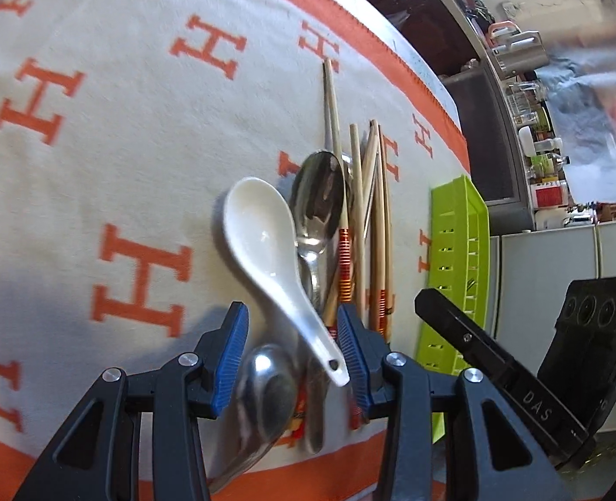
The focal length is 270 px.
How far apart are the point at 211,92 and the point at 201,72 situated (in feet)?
0.053

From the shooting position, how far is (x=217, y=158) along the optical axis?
13.2 cm

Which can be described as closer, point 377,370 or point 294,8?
point 377,370

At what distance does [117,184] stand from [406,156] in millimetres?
260

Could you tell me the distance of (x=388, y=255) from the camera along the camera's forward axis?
0.217 m

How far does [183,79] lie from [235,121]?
42mm

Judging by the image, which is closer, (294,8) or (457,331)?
(457,331)

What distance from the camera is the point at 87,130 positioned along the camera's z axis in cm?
8.6

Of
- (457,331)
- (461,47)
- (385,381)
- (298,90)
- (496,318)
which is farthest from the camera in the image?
(461,47)

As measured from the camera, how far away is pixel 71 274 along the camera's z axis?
3.30 inches

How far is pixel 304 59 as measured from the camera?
0.175 meters

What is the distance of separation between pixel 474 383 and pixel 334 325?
110mm

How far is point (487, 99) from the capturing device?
2.240 feet

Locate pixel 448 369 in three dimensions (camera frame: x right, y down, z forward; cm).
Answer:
(14.0, 11.9, 22.1)

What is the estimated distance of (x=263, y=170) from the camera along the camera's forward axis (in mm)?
150

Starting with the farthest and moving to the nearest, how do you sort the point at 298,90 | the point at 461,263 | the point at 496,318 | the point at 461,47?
the point at 461,47 > the point at 496,318 > the point at 461,263 > the point at 298,90

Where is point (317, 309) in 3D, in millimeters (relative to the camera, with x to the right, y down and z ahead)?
(6, 37, 166)

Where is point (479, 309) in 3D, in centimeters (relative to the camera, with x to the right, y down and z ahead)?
(23.3, 8.2, 30.5)

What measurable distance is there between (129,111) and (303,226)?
116 mm

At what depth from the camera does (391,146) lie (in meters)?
0.241

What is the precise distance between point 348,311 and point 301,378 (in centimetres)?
7.3

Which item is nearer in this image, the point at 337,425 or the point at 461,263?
the point at 337,425

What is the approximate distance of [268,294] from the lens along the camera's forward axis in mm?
138
